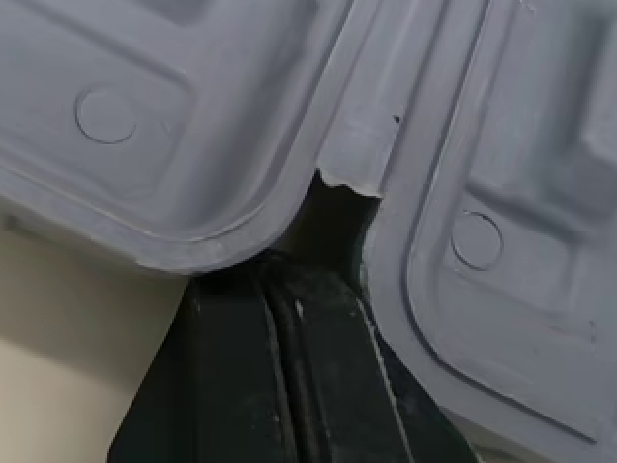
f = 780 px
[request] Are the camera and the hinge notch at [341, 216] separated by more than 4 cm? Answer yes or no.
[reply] yes
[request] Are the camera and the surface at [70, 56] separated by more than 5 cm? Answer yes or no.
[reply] yes
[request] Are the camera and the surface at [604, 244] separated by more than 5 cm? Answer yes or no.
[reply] yes
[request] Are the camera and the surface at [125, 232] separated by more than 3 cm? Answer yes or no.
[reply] yes
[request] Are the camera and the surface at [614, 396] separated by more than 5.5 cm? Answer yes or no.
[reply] yes
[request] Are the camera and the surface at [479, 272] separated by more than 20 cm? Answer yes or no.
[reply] no
